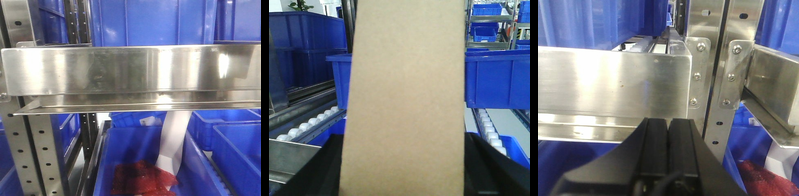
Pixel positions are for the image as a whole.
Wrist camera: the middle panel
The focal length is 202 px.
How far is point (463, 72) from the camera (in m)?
0.083
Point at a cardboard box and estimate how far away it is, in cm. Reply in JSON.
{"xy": [405, 93], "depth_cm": 8.2}
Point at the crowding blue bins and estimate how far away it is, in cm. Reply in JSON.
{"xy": [497, 81], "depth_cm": 62.6}
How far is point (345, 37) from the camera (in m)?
1.078
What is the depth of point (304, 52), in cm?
87.4
